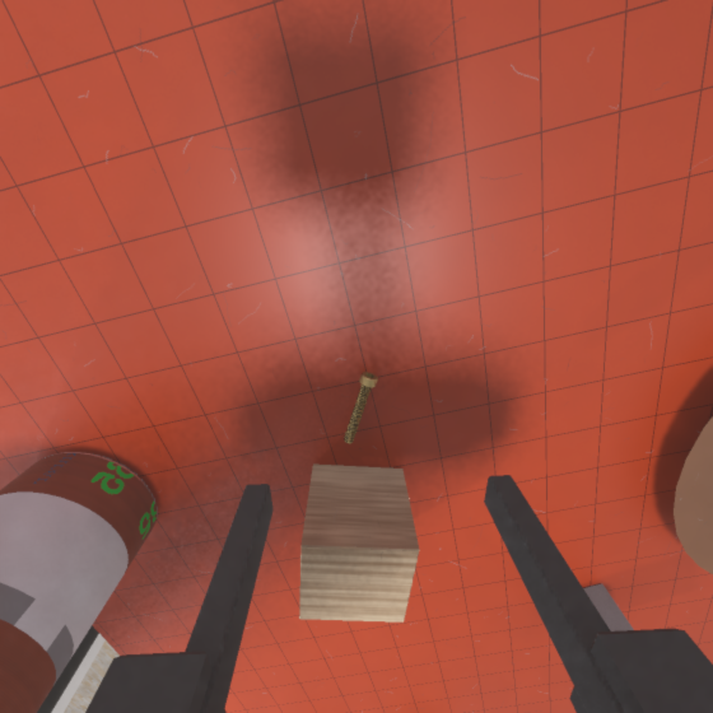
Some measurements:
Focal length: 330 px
how far is it the block at (x=357, y=545) to the bolt at (x=359, y=404)
Measure in cm. 5.7
Say the depth of the block at (x=357, y=545). Measure in cm. 13.1
Where along the depth axis is the bolt at (x=359, y=404), counting from the camera? Measure in cm. 15.1
Checking: how far is the spot at pixel (x=382, y=302) from my camera right now? Measure in cm. 13.9
Depth of the spot at pixel (x=133, y=204) from the viewer? Measure in cm. 12.3
